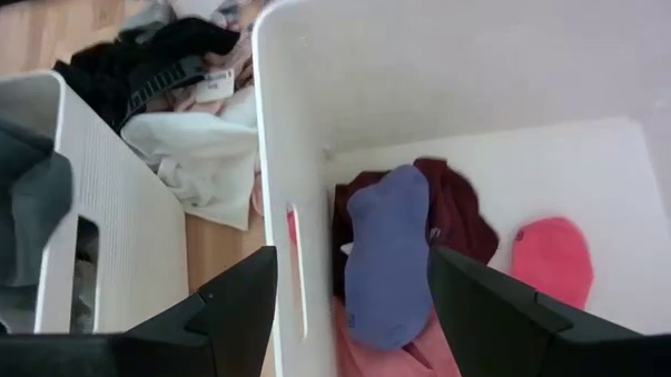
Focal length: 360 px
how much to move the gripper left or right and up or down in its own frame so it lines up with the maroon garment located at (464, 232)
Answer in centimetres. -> 12.8 to the right / 8.7 down
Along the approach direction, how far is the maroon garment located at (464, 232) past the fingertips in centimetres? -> 21.5
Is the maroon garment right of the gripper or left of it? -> right
